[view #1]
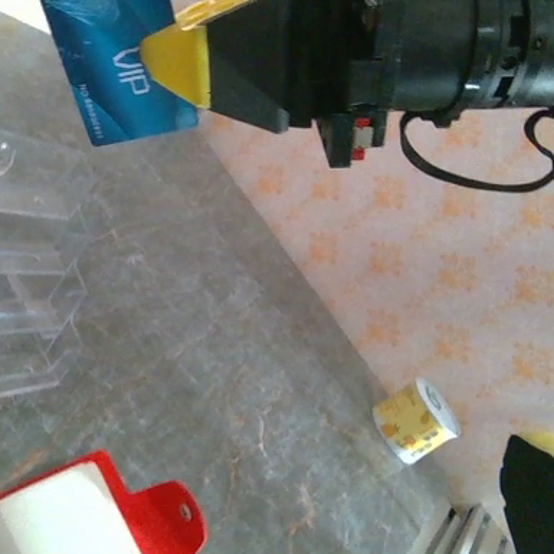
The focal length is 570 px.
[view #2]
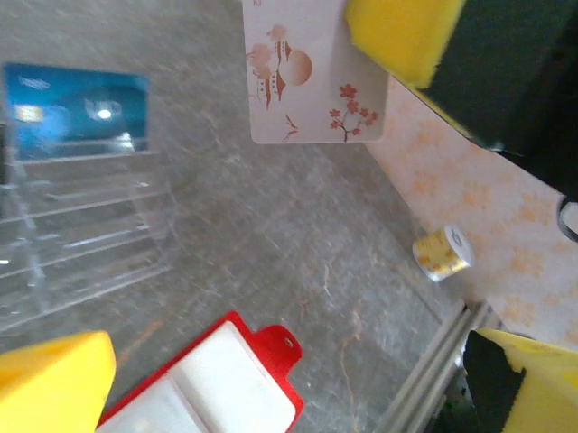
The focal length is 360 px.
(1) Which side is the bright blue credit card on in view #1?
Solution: Left
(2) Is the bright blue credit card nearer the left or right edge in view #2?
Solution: Left
